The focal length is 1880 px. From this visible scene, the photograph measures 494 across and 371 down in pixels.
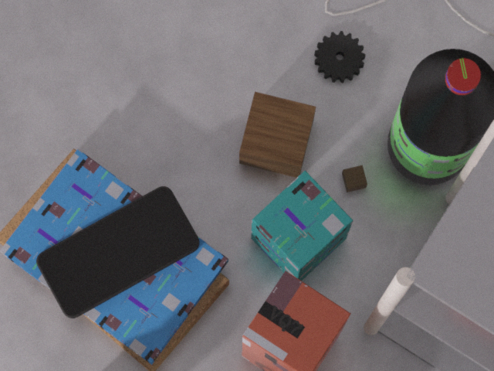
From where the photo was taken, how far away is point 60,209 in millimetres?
1905

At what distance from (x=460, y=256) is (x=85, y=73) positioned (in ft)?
1.942

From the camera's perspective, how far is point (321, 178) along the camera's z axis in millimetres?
1978

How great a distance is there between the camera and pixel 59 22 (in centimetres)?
200.7

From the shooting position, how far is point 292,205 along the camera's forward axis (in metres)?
1.847

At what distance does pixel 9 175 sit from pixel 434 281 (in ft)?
1.957

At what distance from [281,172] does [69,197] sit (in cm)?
22.7

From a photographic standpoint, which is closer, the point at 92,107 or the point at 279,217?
the point at 279,217

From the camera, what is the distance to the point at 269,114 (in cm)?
192.4

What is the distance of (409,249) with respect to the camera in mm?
1965

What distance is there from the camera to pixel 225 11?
201.0 centimetres

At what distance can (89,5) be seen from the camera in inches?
79.15

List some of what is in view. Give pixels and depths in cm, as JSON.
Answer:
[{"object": "box", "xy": [293, 328], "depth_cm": 172.8}, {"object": "block", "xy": [354, 178], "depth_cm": 195.7}]

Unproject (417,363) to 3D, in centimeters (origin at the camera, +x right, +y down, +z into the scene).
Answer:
(17.7, 18.4, 194.4)

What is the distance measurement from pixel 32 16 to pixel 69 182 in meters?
0.207

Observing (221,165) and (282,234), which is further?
(221,165)

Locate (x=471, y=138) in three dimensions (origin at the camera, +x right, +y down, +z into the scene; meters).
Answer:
(0.209, -0.044, 1.754)
